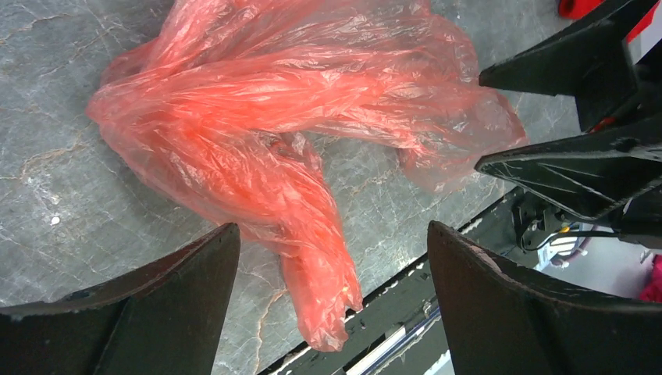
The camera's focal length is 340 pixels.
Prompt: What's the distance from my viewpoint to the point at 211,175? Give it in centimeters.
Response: 17.8 cm

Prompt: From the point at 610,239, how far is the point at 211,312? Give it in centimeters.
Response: 63.3 cm

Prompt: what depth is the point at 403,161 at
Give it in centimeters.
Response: 28.9 cm

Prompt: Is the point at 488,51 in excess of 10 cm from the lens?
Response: Yes

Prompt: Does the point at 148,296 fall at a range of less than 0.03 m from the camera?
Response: No

